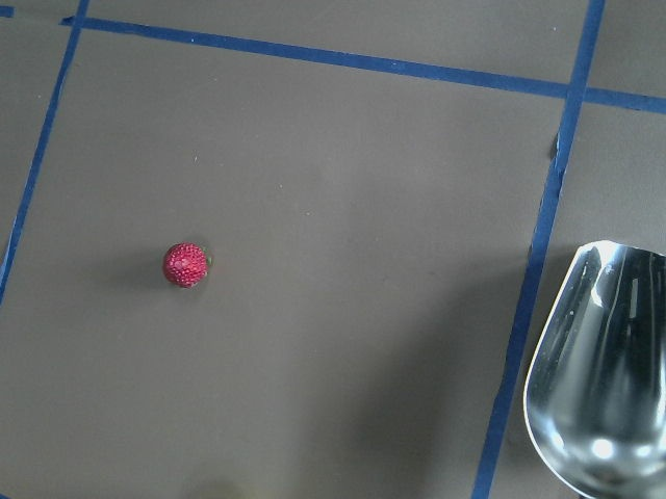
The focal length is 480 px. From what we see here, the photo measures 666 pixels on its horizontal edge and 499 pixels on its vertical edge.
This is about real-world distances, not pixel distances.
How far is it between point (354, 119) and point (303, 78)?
2.03 inches

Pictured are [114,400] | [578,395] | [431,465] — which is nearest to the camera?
[578,395]

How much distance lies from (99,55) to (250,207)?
0.630 feet

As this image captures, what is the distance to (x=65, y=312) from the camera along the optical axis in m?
0.385

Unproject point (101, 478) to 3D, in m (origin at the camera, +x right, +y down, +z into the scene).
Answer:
(-0.177, 0.176, 0.364)

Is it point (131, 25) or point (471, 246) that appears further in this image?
point (131, 25)

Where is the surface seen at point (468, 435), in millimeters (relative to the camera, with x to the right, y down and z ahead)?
(87, 121, 311)

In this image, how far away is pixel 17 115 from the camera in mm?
415

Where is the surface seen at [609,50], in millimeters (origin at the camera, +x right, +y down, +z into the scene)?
(180, -129, 314)

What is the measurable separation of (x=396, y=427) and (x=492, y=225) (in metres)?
0.149

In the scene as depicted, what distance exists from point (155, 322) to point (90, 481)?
0.132 m

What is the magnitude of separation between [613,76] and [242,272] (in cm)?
28.4

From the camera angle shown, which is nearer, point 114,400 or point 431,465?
point 431,465

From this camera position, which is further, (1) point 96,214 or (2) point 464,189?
(1) point 96,214

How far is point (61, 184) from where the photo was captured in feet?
1.306

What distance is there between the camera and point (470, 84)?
331 mm

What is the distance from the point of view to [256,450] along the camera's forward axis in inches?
13.40

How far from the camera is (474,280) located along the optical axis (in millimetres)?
319

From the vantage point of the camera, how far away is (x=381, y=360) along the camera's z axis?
327 mm

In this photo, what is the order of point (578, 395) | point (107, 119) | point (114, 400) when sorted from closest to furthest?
1. point (578, 395)
2. point (114, 400)
3. point (107, 119)

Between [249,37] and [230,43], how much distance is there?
0.051 feet

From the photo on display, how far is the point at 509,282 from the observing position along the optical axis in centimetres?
31.4

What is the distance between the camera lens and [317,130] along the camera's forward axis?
0.353 meters
